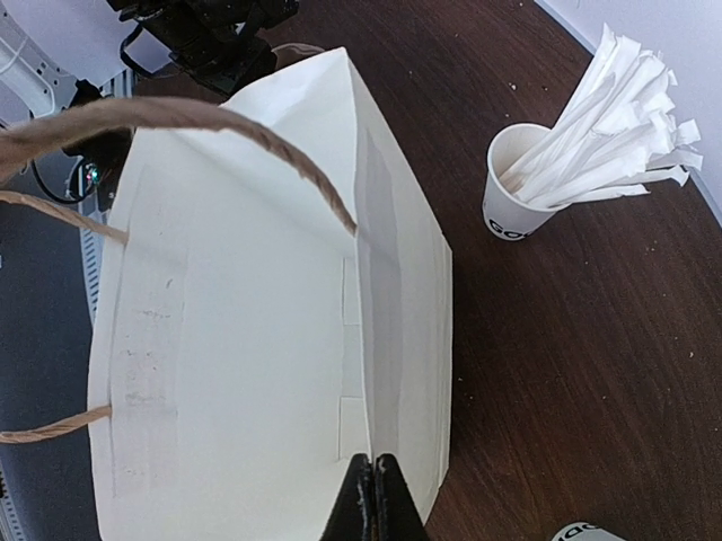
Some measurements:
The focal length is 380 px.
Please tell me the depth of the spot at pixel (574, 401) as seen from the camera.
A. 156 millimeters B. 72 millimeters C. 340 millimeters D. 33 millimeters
C. 340 millimeters
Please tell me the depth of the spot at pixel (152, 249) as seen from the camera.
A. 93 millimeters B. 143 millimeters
B. 143 millimeters
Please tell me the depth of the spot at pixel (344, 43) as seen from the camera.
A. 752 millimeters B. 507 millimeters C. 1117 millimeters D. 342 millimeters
B. 507 millimeters
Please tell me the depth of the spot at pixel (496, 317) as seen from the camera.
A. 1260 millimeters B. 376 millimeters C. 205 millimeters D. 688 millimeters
B. 376 millimeters
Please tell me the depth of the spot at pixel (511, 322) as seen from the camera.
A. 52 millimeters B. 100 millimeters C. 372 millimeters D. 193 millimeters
C. 372 millimeters
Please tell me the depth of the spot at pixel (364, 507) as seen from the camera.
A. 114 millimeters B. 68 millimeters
B. 68 millimeters
